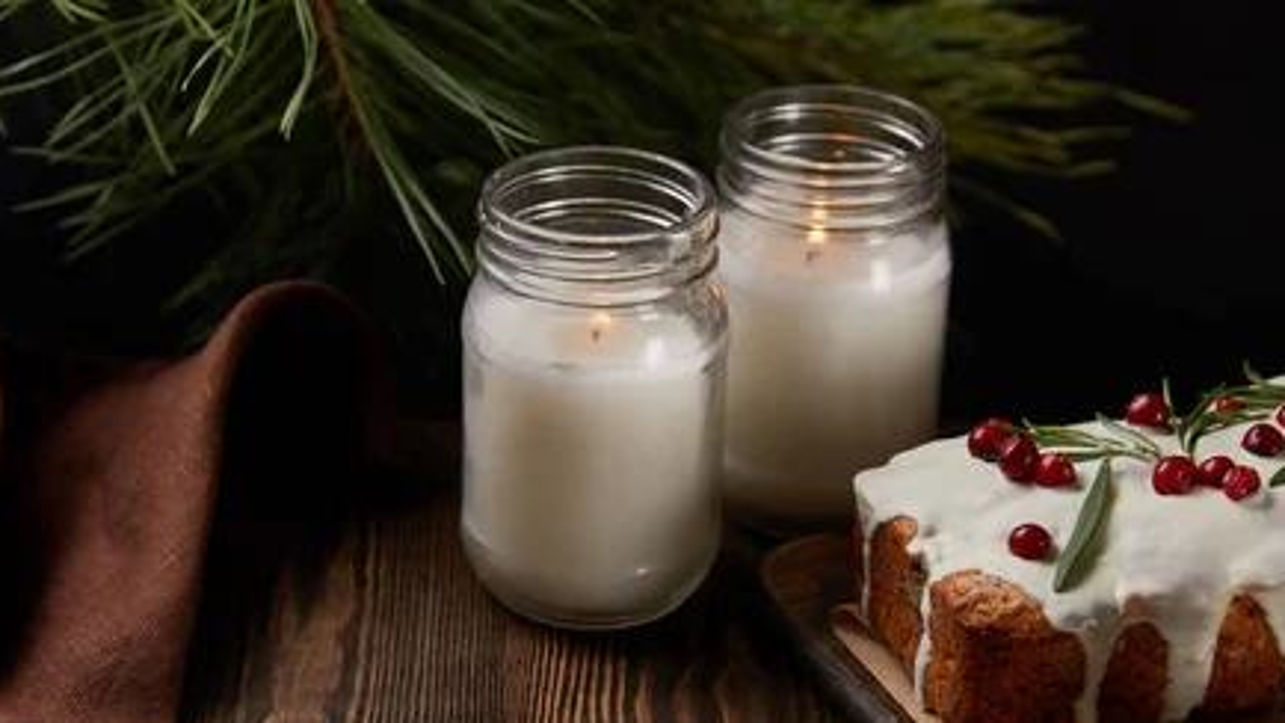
What distance is the glass jar candle at x=596, y=386 from the camera at, in centimeters? Leave out the unit. -> 92.2
the depth at the rosemary sprig at x=1094, y=442, in centimeters? Leave out the unit. -> 91.4
Can you tell whether the rosemary sprig at x=1094, y=442 is broader than 2.3 centimeters? -> No.
Guess the length of the candle jar lid rim at x=599, y=217. Report lengths in centimeters. Leave out the unit. -> 6.8
